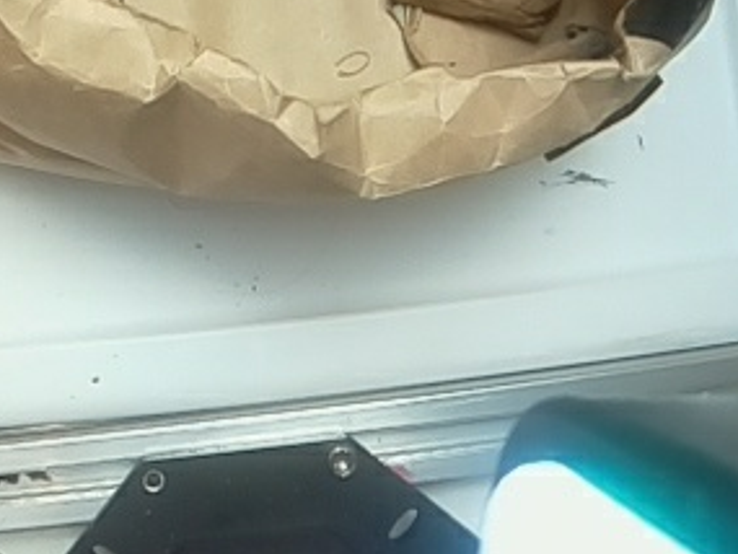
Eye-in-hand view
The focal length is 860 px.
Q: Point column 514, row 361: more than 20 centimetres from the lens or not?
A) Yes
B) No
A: A
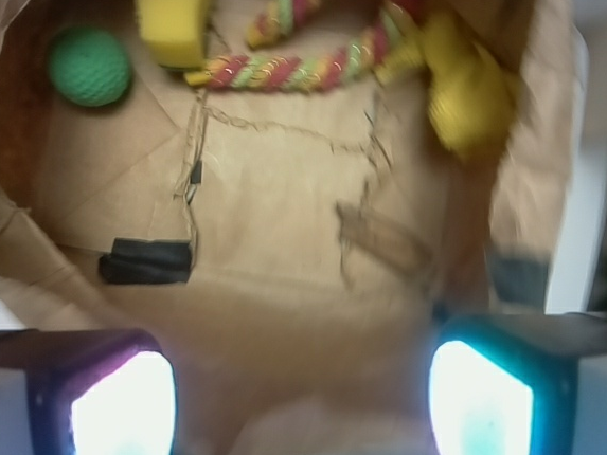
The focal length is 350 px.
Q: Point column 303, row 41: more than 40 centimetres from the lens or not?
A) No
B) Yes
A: A
